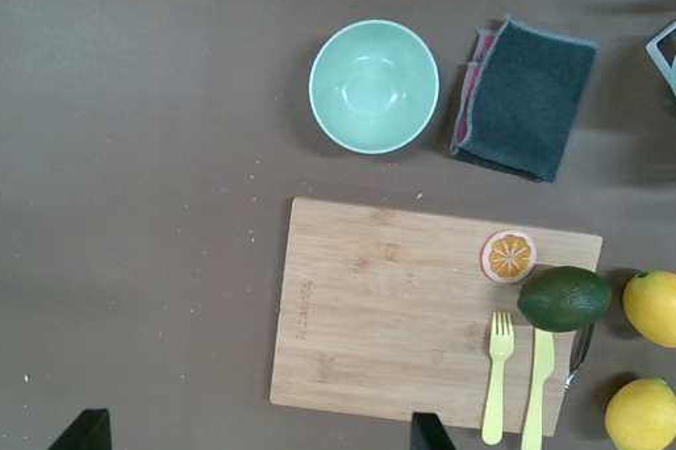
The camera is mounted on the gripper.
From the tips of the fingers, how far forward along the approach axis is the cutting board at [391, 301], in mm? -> 385 mm
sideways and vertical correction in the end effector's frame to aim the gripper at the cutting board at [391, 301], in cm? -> Right: 11.4 cm / down: 5.4 cm
